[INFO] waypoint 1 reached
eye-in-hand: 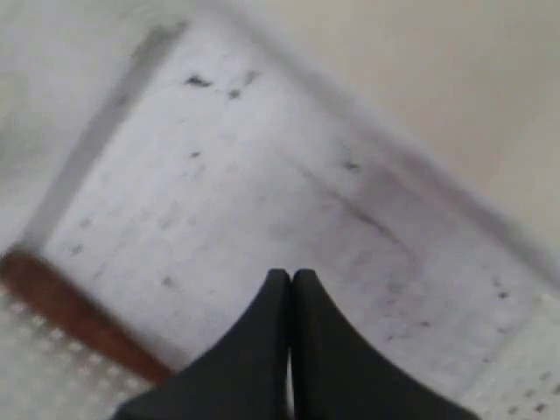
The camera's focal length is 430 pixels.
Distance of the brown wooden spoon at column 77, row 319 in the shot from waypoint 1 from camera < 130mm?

no

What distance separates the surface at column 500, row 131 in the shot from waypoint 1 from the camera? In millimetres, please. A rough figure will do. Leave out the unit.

161

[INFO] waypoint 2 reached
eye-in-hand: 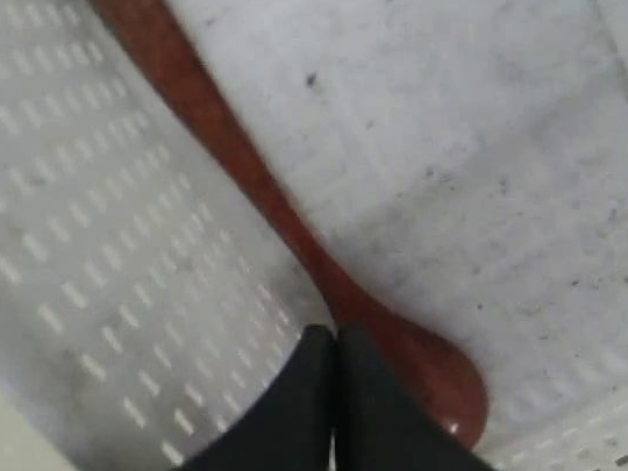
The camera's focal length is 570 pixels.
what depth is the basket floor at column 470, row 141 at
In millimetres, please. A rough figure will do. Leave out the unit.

156

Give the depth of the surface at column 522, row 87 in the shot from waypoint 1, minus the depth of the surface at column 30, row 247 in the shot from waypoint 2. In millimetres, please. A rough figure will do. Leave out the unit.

62

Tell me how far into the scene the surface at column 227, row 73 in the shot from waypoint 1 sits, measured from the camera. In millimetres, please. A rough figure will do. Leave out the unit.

161

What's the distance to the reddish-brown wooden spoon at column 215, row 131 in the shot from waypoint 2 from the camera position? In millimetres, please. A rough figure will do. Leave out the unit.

154

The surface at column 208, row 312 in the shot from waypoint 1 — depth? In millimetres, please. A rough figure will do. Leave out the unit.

184

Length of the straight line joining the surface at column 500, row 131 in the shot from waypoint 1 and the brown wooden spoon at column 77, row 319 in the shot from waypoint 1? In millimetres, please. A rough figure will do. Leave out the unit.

184

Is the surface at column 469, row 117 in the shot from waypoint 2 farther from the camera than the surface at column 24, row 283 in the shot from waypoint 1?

no

